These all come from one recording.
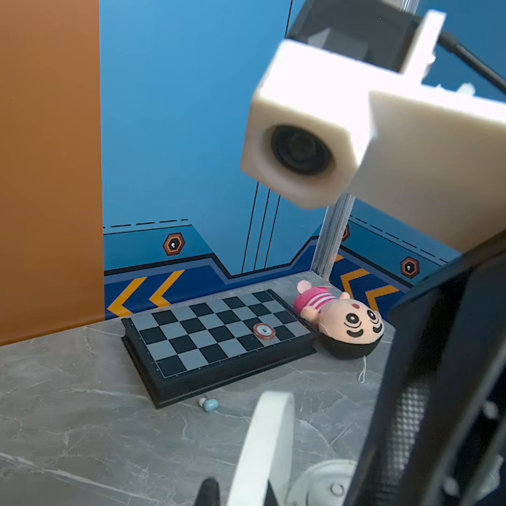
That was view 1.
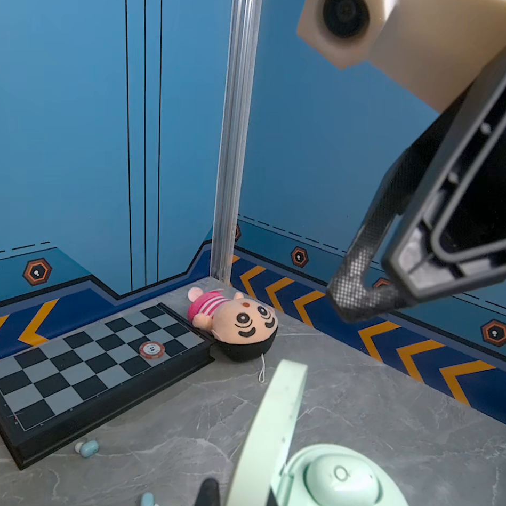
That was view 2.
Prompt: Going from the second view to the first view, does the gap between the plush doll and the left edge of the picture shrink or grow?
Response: grow

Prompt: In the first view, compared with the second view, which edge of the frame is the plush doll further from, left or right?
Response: left

